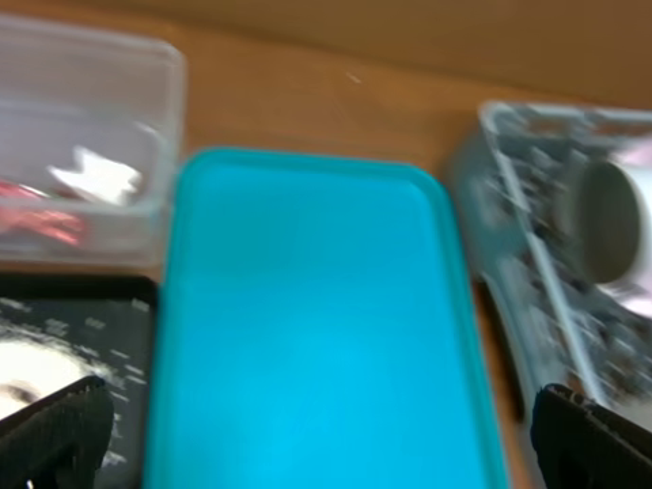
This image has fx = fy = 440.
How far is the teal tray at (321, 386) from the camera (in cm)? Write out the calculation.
Real size ≈ 30.5 cm
Opposite edges: (162, 319), (473, 319)
Size in the image = 473 - 162 = 311 px
Distance from the camera = focal length · real size / size in the image = 440 · 30.5 / 311 = 43.2 cm
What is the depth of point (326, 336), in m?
0.42
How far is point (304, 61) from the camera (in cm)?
59.8
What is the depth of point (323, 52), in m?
0.61
